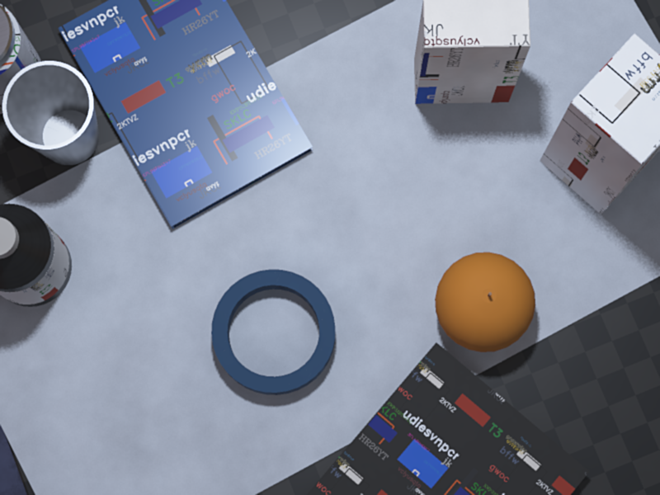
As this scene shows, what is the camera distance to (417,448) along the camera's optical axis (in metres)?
1.343

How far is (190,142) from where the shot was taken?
54.74 inches

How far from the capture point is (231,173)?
1.386 metres

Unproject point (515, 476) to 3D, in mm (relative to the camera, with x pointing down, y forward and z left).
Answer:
(187, 1339, -152)

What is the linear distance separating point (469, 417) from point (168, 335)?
0.856 ft

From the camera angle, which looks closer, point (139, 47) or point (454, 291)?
point (454, 291)

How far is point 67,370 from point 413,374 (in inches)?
11.41

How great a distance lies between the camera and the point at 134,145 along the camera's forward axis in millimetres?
1390

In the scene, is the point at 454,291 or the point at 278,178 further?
the point at 278,178

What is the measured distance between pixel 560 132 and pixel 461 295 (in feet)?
0.496

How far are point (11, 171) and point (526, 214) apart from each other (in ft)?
1.448

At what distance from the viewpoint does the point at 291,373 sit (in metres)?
1.344

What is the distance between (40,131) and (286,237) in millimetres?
229

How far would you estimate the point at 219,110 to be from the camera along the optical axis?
54.93 inches

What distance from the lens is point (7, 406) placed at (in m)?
1.366

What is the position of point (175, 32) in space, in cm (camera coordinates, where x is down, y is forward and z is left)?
(-18.5, 140.7, 13.3)

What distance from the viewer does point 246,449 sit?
4.455 ft

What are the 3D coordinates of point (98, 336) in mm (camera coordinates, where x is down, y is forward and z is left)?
(75, 1375, 195)

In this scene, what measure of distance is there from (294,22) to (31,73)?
241 mm

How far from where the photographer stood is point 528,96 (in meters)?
1.408
